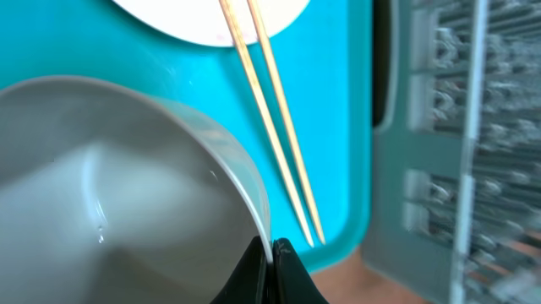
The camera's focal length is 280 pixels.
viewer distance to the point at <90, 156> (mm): 125
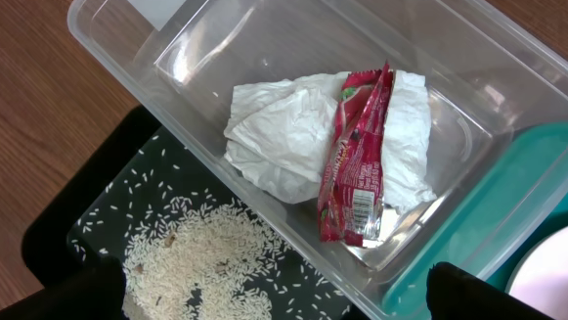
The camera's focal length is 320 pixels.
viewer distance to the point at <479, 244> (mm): 270
